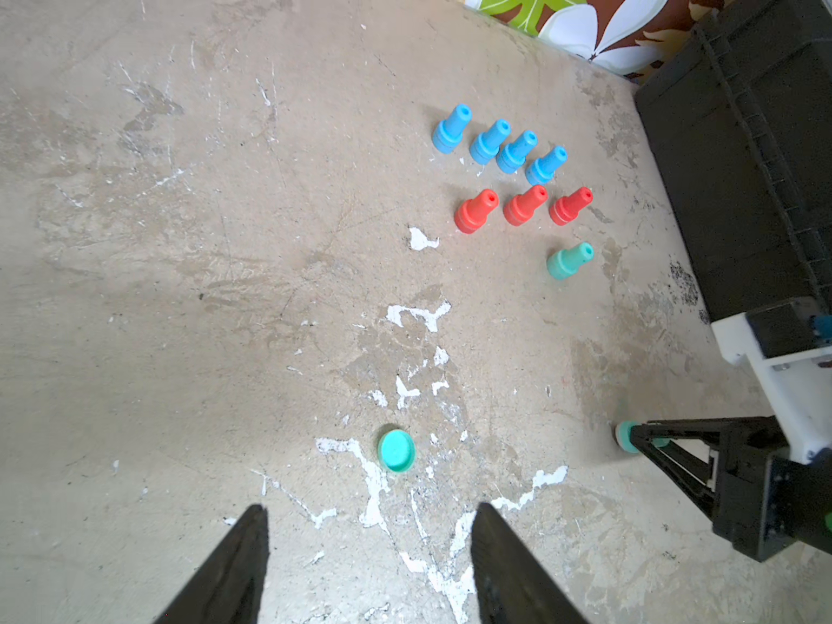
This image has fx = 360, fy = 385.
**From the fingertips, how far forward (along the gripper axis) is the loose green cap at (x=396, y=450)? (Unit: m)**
0.125 meters.

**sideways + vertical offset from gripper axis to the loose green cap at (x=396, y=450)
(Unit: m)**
0.016 meters right, then 0.102 meters down.

